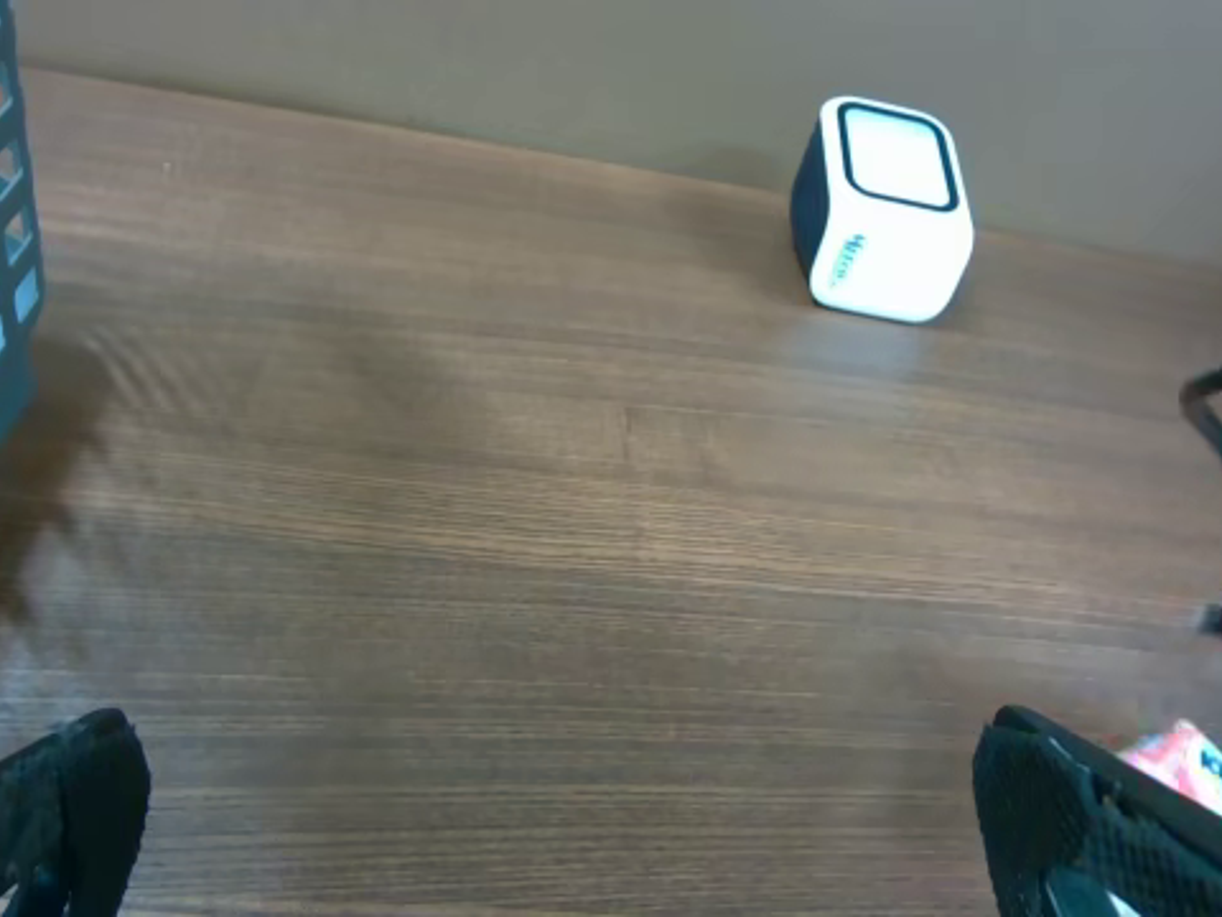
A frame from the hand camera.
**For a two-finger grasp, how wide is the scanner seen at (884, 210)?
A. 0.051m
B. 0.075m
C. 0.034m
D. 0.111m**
D

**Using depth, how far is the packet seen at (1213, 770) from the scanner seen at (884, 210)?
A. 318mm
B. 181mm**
A

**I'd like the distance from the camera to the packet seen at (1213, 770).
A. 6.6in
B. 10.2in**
B

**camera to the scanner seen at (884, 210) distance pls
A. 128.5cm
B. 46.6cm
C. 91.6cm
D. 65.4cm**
B

